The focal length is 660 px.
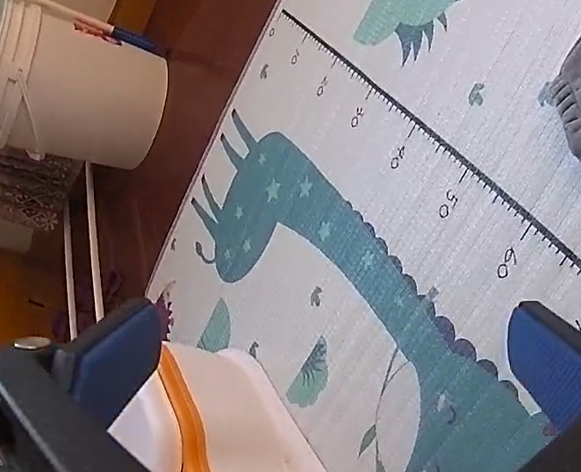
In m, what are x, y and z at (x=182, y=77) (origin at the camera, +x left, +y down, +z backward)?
(0.263, -0.375, -1.521)

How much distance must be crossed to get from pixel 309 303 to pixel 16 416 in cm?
82.2

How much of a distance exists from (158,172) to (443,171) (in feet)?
3.129

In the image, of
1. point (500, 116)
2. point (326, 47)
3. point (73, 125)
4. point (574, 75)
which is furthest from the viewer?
point (73, 125)

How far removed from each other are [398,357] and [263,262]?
1.114ft

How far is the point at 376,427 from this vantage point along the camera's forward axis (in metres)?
0.741

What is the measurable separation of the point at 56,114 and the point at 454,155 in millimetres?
1111

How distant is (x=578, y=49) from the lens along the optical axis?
0.551m

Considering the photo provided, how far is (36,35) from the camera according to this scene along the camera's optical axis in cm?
142.5

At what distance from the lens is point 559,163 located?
586 mm

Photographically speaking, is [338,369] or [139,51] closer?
[338,369]

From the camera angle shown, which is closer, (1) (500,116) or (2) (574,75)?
(2) (574,75)

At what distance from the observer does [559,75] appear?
1.878 ft

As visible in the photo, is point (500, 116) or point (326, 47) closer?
point (500, 116)

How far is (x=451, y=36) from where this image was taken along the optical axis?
742 millimetres

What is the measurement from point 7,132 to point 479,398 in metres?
1.306

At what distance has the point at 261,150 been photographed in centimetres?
108.9

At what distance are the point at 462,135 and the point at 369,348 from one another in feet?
0.904

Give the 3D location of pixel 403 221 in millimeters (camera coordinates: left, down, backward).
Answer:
(-133, -16, -765)

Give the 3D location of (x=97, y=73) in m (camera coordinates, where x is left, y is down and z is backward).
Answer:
(0.476, -0.388, -1.516)

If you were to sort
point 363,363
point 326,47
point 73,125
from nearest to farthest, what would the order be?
point 363,363 → point 326,47 → point 73,125

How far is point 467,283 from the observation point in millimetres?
665

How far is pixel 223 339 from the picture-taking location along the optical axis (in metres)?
1.085
